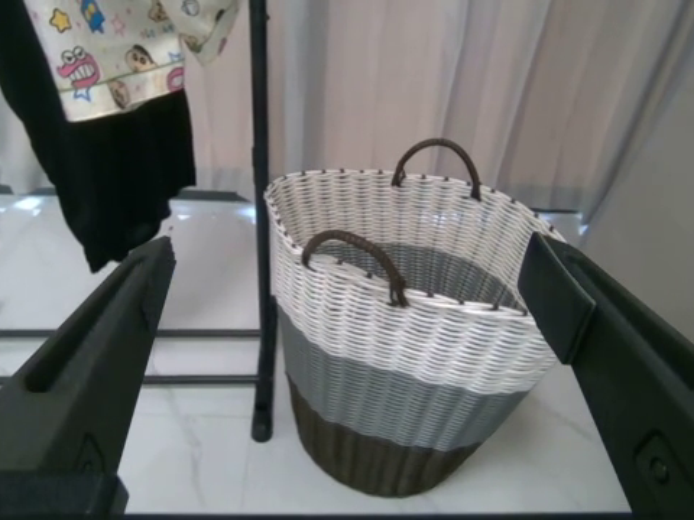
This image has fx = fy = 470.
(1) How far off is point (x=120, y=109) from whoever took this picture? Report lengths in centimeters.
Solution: 63.4 centimeters.
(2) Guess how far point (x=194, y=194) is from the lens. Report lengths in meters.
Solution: 1.623 meters.
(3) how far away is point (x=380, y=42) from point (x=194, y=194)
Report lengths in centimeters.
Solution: 79.2 centimeters.
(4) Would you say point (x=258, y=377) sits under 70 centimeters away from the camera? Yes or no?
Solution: No.
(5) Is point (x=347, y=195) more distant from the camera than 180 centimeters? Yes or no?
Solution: No.
